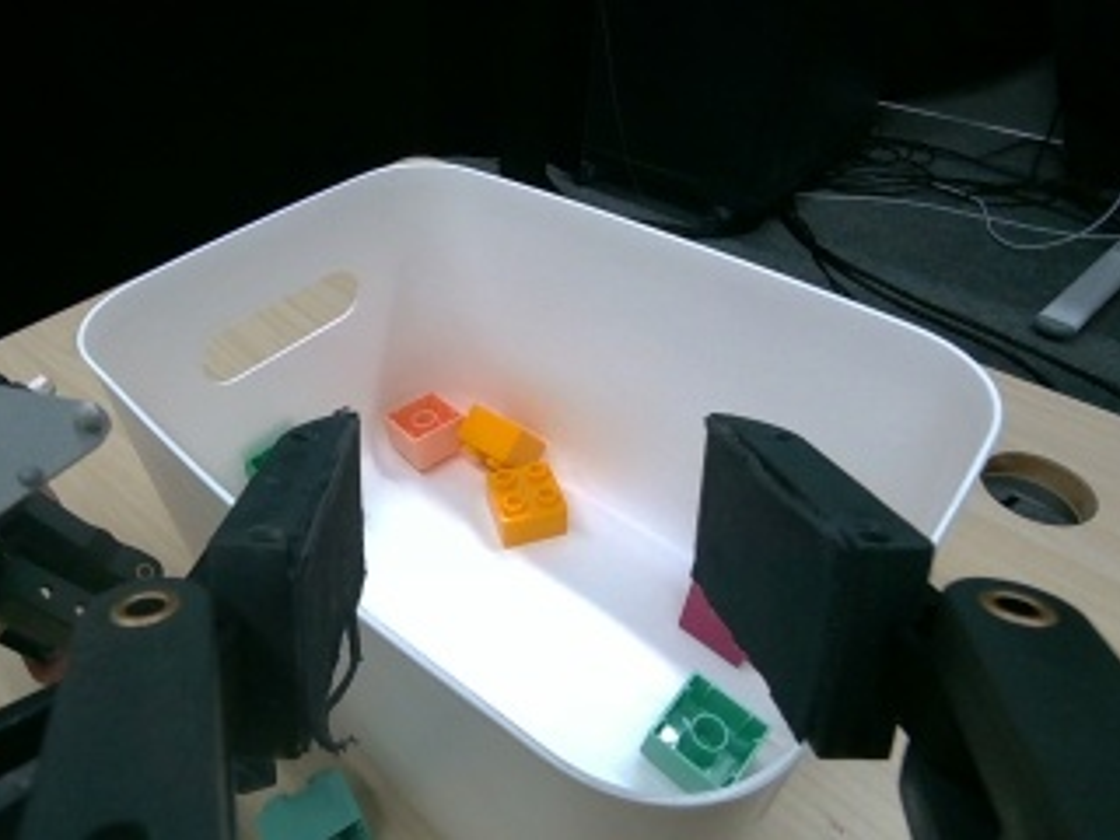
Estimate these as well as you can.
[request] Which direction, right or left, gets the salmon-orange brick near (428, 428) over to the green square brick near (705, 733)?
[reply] right
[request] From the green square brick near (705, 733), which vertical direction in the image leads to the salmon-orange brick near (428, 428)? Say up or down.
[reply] up
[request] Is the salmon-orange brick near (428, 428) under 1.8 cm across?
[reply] no
